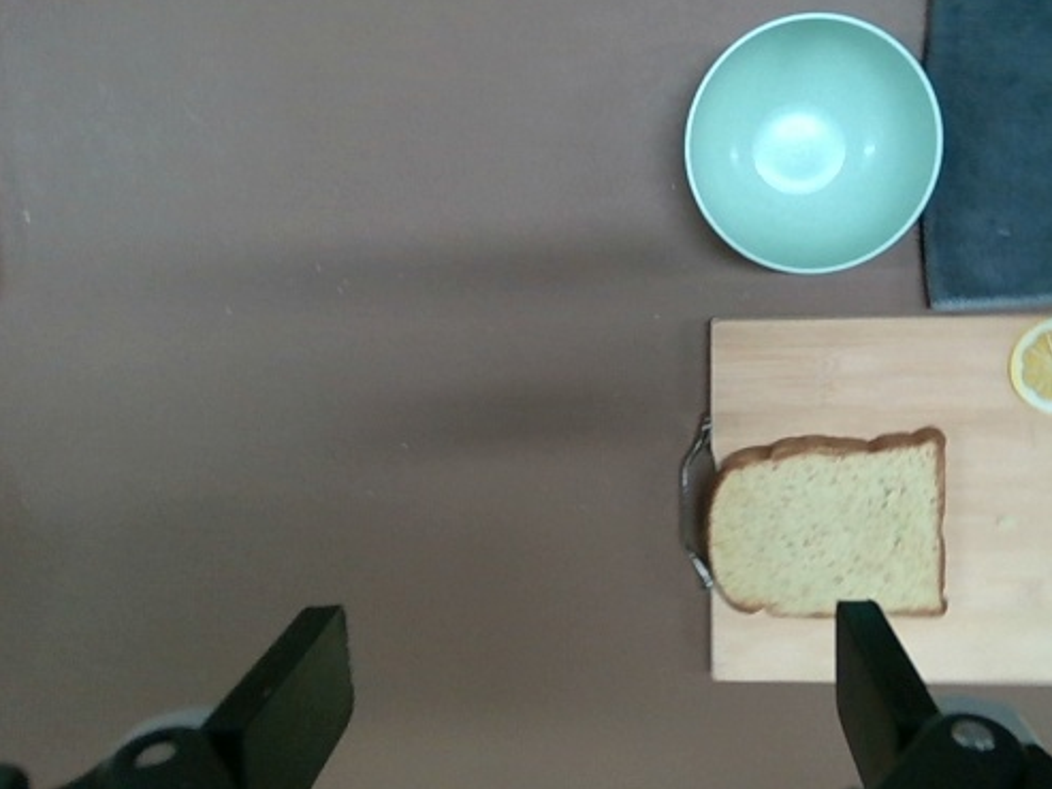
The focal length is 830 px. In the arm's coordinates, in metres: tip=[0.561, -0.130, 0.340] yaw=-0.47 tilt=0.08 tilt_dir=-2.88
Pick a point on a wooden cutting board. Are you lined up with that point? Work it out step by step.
Wooden cutting board: at (1031, 476)
Spot straight below the gripper: (660, 316)
Error right in the picture ≈ 0.224 m
Error up in the picture ≈ -0.097 m
Picture right, in the arm's axes = (cos(yaw), sin(yaw)) = (cos(-0.47), sin(-0.47)) = (0.892, -0.453)
Picture up, in the arm's axes = (-sin(yaw), cos(yaw)) = (0.453, 0.892)
Move = error right × picture right + error up × picture up = 0.224 × (0.892, -0.453) + (-0.097) × (0.453, 0.892) = (0.156, -0.188) m
New position = tip + move = (0.561, -0.130) + (0.156, -0.188) = (0.717, -0.318) m
Distance to move = √(0.156² + (-0.188)²) = 0.244 m
Lined up (within 0.02 m)? 0.244 ≥ 0.02, so no
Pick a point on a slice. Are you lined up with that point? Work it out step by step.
Slice: at (822, 519)
Spot straight below the gripper: (660, 316)
Error right in the picture ≈ 0.098 m
Error up in the picture ≈ -0.120 m
Picture right, in the arm's axes = (cos(yaw), sin(yaw)) = (cos(-0.47), sin(-0.47)) = (0.892, -0.453)
Picture up, in the arm's axes = (-sin(yaw), cos(yaw)) = (0.453, 0.892)
Move = error right × picture right + error up × picture up = 0.098 × (0.892, -0.453) + (-0.120) × (0.453, 0.892) = (0.033, -0.151) m
New position = tip + move = (0.561, -0.130) + (0.033, -0.151) = (0.594, -0.281) m
Distance to move = √(0.033² + (-0.151)²) = 0.155 m
Lined up (within 0.02 m)? 0.155 ≥ 0.02, so no
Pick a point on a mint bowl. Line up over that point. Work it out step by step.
Mint bowl: at (811, 152)
Spot straight below the gripper: (660, 316)
Error right in the picture ≈ 0.087 m
Error up in the picture ≈ 0.097 m
Picture right, in the arm's axes = (cos(yaw), sin(yaw)) = (cos(-0.47), sin(-0.47)) = (0.892, -0.453)
Picture up, in the arm's axes = (-sin(yaw), cos(yaw)) = (0.453, 0.892)
Move = error right × picture right + error up × picture up = 0.087 × (0.892, -0.453) + 0.097 × (0.453, 0.892) = (0.122, 0.047) m
New position = tip + move = (0.561, -0.130) + (0.122, 0.047) = (0.683, -0.083) m
Distance to move = √(0.122² + 0.047²) = 0.131 m
Lined up to begin with (within 0.02 m)? 0.131 ≥ 0.02, so no
